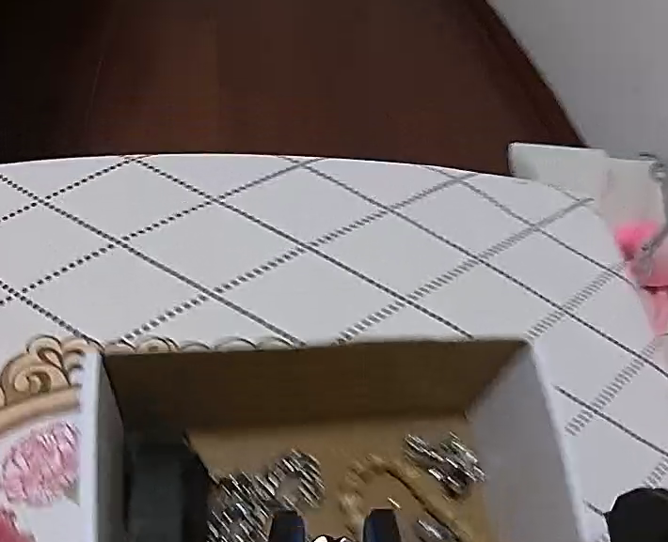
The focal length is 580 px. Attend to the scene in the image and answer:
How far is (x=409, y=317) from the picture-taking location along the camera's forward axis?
307 millimetres

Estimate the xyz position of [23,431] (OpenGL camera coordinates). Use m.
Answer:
(-0.142, -0.068, -0.228)

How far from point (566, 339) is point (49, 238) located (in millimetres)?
303

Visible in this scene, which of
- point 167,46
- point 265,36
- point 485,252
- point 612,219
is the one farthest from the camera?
point 265,36

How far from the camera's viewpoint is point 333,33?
1318mm

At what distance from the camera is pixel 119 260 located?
29.3 centimetres

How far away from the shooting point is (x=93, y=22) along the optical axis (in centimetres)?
119.6

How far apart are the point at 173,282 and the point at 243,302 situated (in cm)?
3.8

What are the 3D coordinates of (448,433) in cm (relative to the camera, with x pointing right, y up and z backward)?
(5.6, -7.8, -26.7)

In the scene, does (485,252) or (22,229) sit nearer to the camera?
(22,229)

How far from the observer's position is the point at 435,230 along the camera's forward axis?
35.1 cm

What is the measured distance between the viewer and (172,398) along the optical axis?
0.710ft

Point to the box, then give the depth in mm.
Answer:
(549,488), 205 mm

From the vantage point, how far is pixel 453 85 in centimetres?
128.6

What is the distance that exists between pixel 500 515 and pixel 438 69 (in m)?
1.243

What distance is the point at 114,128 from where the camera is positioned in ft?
3.239

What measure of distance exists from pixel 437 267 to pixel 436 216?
41mm

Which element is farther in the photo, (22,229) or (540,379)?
(22,229)
